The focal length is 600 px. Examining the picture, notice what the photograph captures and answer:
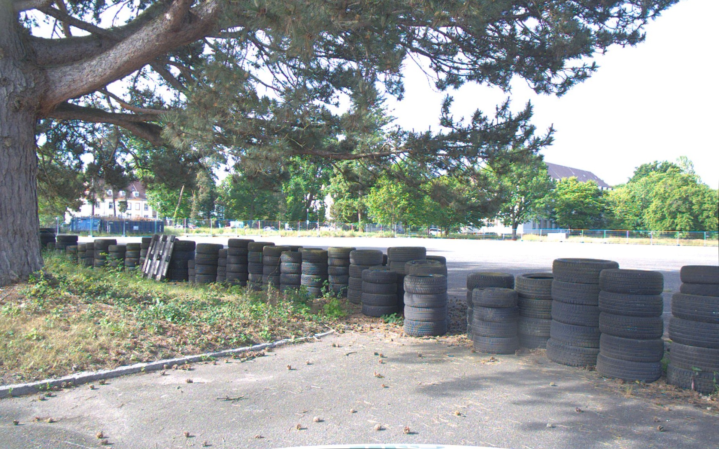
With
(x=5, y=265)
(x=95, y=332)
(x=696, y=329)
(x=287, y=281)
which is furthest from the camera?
(x=287, y=281)

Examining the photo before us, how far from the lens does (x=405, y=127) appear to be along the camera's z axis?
1055 cm

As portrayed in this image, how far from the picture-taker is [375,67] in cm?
461

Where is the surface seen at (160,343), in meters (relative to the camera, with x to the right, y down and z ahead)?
(-2.30, 1.31, 6.77)

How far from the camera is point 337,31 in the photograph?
12.4ft

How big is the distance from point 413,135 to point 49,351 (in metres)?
6.60

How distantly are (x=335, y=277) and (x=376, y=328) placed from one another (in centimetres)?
322

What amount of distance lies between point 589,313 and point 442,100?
561 cm

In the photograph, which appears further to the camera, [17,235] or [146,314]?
[17,235]

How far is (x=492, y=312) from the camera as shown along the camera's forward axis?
24.5 ft

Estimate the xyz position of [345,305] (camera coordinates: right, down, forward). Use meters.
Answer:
(-0.36, 1.49, 11.10)

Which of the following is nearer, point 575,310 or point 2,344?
point 2,344

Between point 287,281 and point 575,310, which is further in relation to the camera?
point 287,281

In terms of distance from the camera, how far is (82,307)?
7988 millimetres

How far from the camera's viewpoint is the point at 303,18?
11.4 feet

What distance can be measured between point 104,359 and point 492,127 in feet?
25.4

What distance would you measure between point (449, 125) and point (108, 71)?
20.1 ft

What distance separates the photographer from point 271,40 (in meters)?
4.20

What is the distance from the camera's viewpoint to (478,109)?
11372mm

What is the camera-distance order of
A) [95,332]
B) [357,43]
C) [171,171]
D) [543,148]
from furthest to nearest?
[171,171] > [543,148] > [95,332] > [357,43]

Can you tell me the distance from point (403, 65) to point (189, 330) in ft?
14.8

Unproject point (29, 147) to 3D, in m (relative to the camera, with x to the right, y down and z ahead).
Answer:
(-4.85, -1.00, 8.74)

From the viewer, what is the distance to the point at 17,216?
8542 mm
